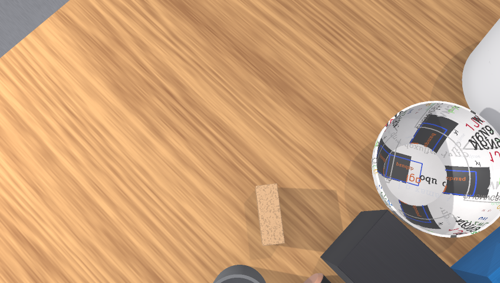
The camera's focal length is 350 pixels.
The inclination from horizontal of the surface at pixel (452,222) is 64°.
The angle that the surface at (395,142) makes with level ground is 52°.
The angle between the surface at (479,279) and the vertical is 0°.
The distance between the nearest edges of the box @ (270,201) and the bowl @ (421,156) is 118 mm.
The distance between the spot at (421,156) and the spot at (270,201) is 232 mm.
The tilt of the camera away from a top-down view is 13°.
